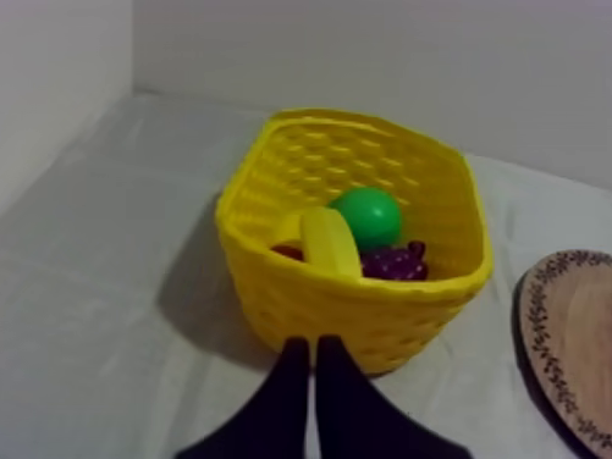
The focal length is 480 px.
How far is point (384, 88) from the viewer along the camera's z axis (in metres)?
0.640

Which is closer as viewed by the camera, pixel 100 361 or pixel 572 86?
pixel 100 361

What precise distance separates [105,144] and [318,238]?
36.9cm

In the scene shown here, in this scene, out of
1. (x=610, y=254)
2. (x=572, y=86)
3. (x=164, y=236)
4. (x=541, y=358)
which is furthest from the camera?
(x=572, y=86)

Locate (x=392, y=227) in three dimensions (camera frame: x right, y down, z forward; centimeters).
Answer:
(7.7, -0.2, 41.6)

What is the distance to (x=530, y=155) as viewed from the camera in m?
0.663

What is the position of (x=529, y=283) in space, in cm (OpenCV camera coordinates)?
(22.8, 5.5, 44.3)

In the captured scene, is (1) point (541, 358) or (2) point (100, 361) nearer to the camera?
(2) point (100, 361)

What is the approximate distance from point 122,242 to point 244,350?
0.557 ft

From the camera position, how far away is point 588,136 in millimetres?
629

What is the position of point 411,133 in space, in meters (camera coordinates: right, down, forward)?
(0.101, -0.092, 0.443)

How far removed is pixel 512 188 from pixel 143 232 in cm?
48.1

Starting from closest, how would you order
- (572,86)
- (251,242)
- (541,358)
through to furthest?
1. (251,242)
2. (541,358)
3. (572,86)

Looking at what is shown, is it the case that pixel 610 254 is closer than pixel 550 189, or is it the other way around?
pixel 610 254

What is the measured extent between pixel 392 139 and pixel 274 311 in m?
0.227

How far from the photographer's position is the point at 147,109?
647 mm

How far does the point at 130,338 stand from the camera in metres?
0.344

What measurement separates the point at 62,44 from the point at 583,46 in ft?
2.256

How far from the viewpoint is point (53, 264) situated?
391 mm

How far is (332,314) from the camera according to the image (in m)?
0.283

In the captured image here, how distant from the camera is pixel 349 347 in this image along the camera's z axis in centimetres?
30.5

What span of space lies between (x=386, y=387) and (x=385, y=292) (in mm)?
112

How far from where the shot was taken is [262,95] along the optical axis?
2.189ft
